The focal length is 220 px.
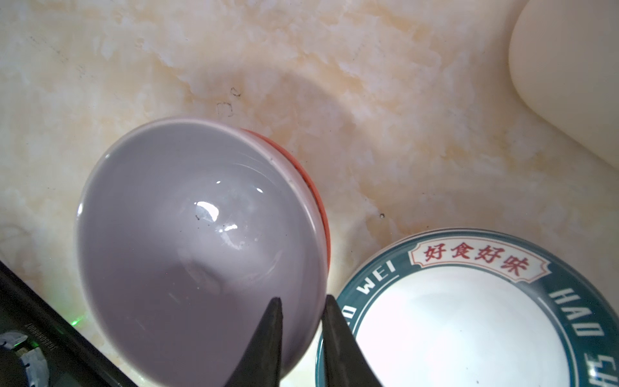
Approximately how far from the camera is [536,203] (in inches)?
5.76

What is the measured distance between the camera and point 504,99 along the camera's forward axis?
148 millimetres

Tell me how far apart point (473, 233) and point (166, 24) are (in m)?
0.267

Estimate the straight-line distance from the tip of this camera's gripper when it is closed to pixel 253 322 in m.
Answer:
0.044

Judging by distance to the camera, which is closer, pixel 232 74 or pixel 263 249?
pixel 263 249

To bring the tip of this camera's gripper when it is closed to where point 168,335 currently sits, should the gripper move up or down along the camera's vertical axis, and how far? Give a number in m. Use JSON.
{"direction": "down", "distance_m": 0.021}

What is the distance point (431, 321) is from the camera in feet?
0.485

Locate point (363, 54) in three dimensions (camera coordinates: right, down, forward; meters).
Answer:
(0.045, -0.090, 0.160)

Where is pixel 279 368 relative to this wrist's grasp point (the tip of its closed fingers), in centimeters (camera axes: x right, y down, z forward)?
(-0.8, 1.4, -1.2)

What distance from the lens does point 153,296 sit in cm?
11.7

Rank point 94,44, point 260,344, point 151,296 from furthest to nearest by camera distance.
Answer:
point 94,44
point 151,296
point 260,344

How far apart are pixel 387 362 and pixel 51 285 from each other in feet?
0.957

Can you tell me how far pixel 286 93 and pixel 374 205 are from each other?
0.342 feet

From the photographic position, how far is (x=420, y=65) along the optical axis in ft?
0.507

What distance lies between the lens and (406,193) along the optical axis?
157 mm

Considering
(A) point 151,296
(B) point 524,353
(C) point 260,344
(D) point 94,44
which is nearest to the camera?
(C) point 260,344

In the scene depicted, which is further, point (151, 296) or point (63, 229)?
point (63, 229)

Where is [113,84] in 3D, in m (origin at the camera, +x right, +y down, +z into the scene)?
(-0.162, -0.081, 0.186)

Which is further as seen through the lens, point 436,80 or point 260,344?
point 436,80

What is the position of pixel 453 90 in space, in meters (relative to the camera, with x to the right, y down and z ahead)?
(0.106, -0.062, 0.152)

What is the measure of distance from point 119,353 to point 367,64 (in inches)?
8.28

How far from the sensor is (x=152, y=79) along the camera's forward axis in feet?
0.595

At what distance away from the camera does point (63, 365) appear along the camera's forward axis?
0.183 m

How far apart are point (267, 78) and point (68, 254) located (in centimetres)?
22.8

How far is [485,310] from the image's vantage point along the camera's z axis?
143 mm

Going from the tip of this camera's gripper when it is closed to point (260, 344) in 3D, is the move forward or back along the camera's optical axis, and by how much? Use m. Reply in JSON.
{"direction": "back", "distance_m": 0.027}

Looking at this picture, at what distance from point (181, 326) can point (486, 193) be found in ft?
0.673
